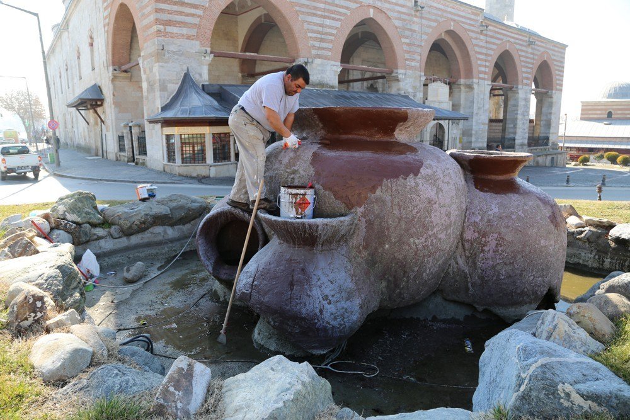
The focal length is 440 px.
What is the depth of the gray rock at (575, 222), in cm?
669.5
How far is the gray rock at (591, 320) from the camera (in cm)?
319.1
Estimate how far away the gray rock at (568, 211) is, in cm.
711.7
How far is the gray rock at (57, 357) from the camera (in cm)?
265.2
